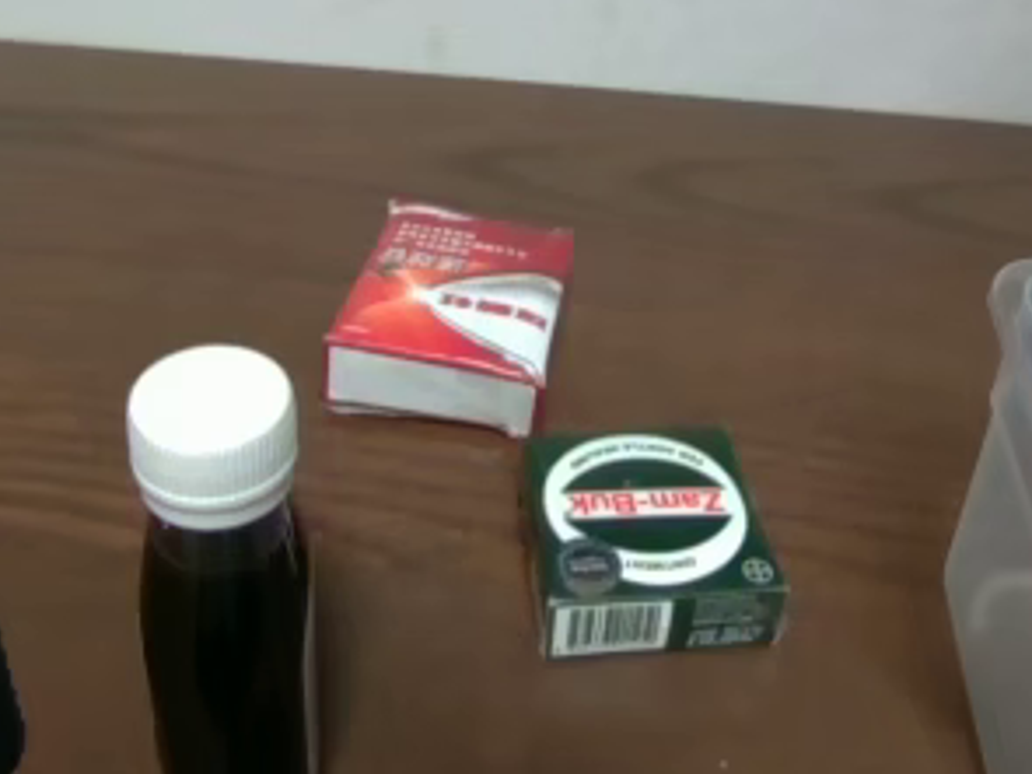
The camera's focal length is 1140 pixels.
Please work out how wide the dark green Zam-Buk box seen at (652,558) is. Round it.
6 cm.
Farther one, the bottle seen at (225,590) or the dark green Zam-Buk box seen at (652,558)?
The dark green Zam-Buk box.
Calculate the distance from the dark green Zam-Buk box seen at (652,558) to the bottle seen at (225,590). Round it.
13 cm.
